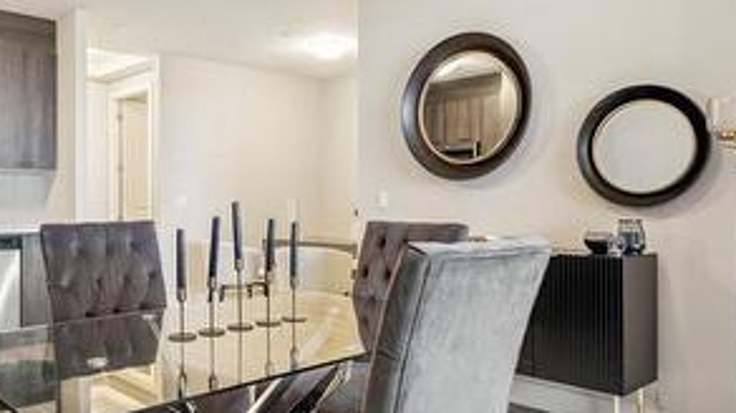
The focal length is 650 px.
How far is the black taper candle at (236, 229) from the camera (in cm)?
214.6
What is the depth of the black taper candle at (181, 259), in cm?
213.2
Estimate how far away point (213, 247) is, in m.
2.191
